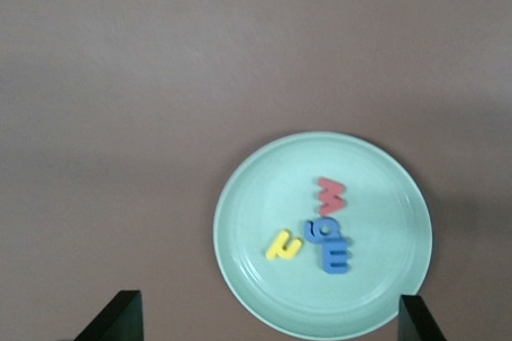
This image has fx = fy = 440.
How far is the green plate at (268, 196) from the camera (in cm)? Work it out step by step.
Physical size ≈ 19.9 cm
Edge pixels: (251, 312), (392, 158)
Size in the image = √((392 - 251)² + (312 - 158)²) = 209 px
Distance from the camera = focal length × physical size / size in the image = 440 × 19.9 / 209 = 41.9 cm
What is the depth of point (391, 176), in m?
0.397
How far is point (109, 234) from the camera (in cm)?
44.5
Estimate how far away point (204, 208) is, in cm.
43.2
